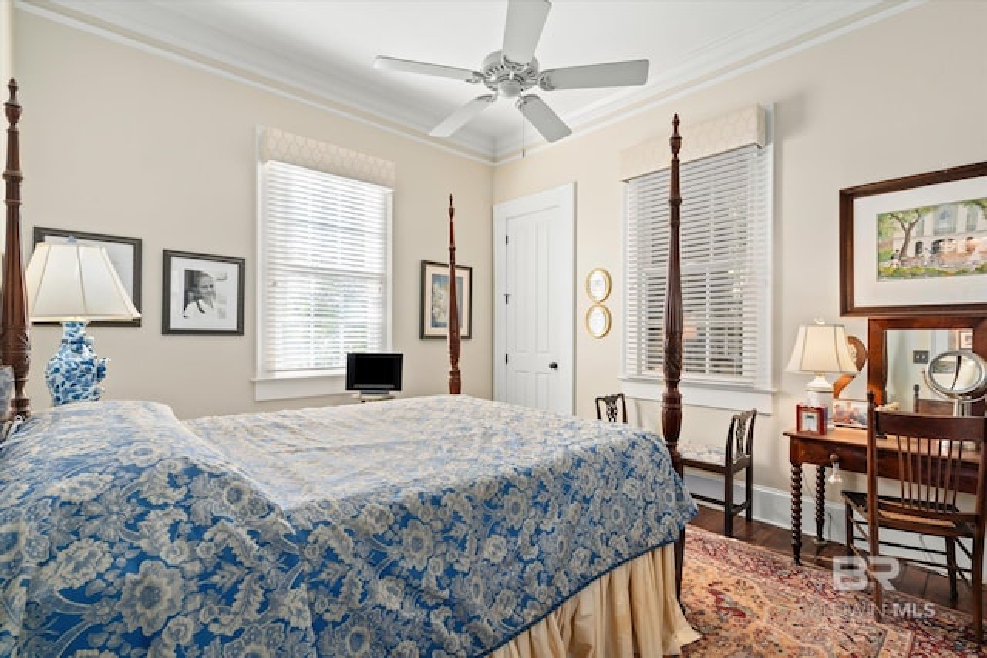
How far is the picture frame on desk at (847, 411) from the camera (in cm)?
280.5
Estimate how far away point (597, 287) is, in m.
4.20
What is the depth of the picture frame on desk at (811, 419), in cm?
269.9
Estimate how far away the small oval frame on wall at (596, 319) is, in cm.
418.8
